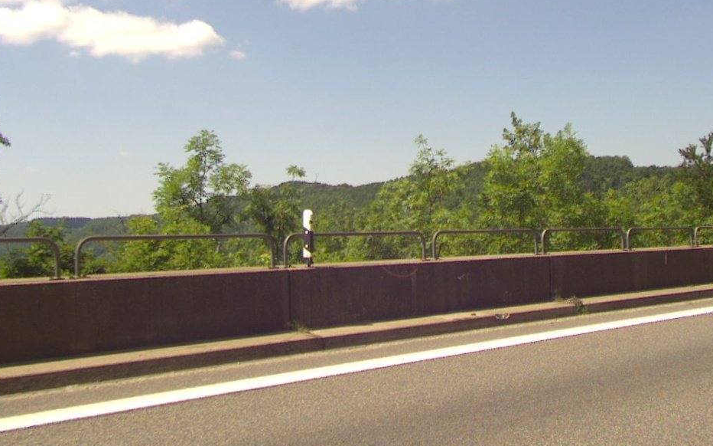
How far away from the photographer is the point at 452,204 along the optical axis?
20.8m

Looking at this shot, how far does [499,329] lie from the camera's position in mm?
9691

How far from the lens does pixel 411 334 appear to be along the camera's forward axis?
30.4 ft

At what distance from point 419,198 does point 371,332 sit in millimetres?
13195

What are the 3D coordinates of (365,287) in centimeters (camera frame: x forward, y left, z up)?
(963, -12, -79)

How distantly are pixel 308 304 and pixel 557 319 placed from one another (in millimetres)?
3702

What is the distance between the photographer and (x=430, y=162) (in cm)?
2070

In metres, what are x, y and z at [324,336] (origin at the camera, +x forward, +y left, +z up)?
(8.40, 0.35, -1.20)

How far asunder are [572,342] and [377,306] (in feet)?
8.05

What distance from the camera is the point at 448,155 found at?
21.1m

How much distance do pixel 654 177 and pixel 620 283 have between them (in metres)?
34.8

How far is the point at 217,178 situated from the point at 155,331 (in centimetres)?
1006

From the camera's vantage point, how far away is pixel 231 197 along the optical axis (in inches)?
694

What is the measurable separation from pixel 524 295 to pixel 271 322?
15.0 feet

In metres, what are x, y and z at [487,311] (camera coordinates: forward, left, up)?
(10.23, -1.77, -1.15)

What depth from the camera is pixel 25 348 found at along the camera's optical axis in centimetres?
702

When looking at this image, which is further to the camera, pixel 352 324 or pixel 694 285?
pixel 694 285

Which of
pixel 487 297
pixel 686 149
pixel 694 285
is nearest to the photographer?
pixel 487 297

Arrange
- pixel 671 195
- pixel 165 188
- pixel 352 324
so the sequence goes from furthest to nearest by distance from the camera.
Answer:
pixel 671 195 > pixel 165 188 > pixel 352 324

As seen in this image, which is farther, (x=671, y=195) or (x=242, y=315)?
(x=671, y=195)

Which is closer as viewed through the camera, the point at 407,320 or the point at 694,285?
the point at 407,320

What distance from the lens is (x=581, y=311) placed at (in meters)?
11.4

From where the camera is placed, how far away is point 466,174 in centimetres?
2111
